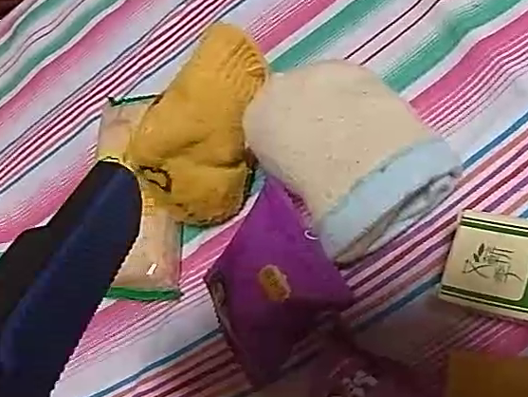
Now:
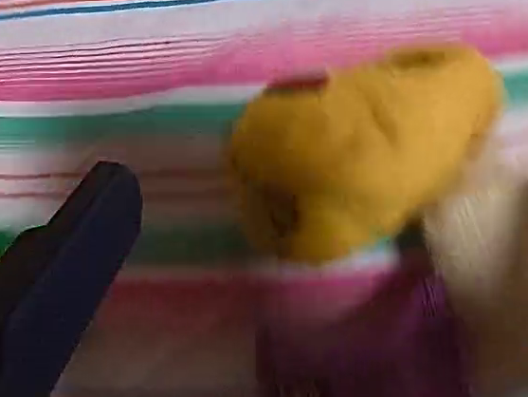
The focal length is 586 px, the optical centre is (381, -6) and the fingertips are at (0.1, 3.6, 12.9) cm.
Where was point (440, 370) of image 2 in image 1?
[301, 245]
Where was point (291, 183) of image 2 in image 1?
[153, 157]
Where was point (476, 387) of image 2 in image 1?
[322, 239]
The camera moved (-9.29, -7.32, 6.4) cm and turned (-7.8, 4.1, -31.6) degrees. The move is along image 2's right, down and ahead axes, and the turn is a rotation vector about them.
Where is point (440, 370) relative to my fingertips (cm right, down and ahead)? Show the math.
In image 1: (301, 245)
Lens distortion: too large to triangulate
Depth by eye ≈ 13.1 cm
Right of the camera ≈ 1.6 cm
Down from the camera ≈ 9.9 cm
From the fingertips = (right, down, depth) - fingertips = (1.6, 9.9, 13.1) - (0.1, 3.6, 12.9) = (1.5, 6.3, 0.2) cm
Is that point where the fingertips would close? no
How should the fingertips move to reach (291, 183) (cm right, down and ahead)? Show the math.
In image 1: (153, 157)
Lens distortion: noticeable, but triangulation still works here
Without the rotation = (153, 157) rotated by (7.8, -4.1, 31.6) degrees = (77, -75)
Disparity in y = -75 - 183 = -258 px
Pixels from centre = -75 - (-6) = -69 px
Depth = (focal length × move down - pixels from centre × move ahead) / disparity = (586 × (-7.32) - (-69) × 6.4) / (-258) = (-4289.52 - (-441.6)) / (-258) = -3847.92 / (-258) = 14.9 cm
Right of the camera ≈ -2.4 cm
Down from the camera ≈ 5.0 cm
From the fingertips = (right, down, depth) - fingertips = (-2.4, 5.0, 14.9) - (0.1, 3.6, 12.9) = (-2.5, 1.4, 2.0) cm
Is that point where the fingertips would close? no
